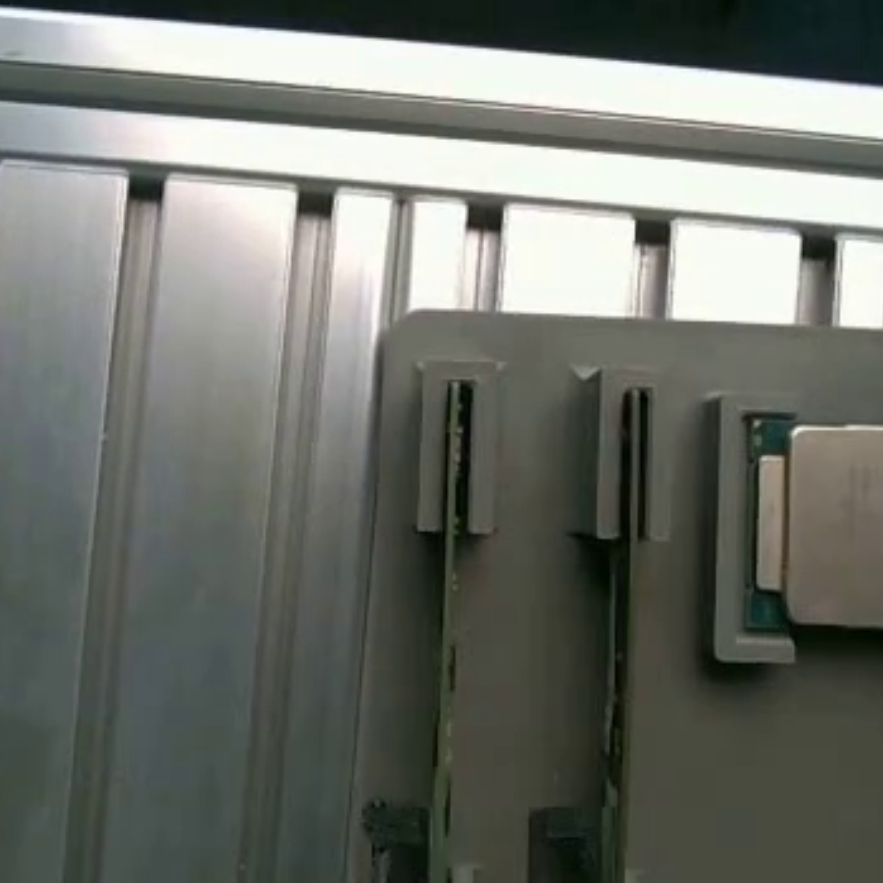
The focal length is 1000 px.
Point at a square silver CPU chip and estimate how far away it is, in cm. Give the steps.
Position in the image: (874, 492)
Opposite edges: (872, 428), (872, 628)
Size in pixels = 628 - 428 = 200 px
Real size ≈ 4.3 cm
Distance from the camera = focal length * real size / size in pixels = 1000 * 4.3 / 200 = 21.5 cm
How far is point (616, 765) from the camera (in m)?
0.203
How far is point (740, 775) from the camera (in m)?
0.222
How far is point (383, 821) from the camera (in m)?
0.141
